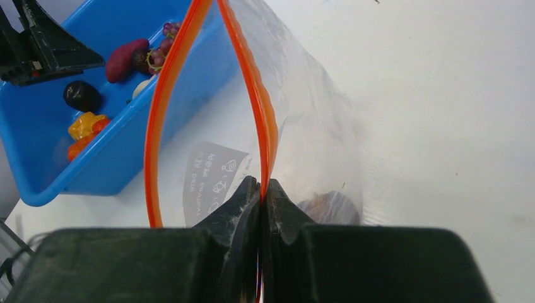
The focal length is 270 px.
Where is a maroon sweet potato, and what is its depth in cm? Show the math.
Location: (119, 69)
Endpoints: (110, 81), (136, 39)
Size in the image = √((136 − 110)² + (81 − 39)²) = 49 px
Real size ≈ 10.2 cm
Distance = focal length × real size ÷ size in the image = 270 × 10.2 ÷ 49 = 56.2 cm
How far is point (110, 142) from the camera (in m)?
0.377
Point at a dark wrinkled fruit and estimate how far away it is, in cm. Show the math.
Location: (82, 97)
Endpoints: (77, 109), (89, 84)
Size in the image = √((89 − 77)² + (109 − 84)²) = 28 px
Real size ≈ 5.6 cm
Distance = focal length × real size ÷ size in the image = 270 × 5.6 ÷ 28 = 54.0 cm
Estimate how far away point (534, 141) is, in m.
0.306
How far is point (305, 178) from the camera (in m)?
0.349
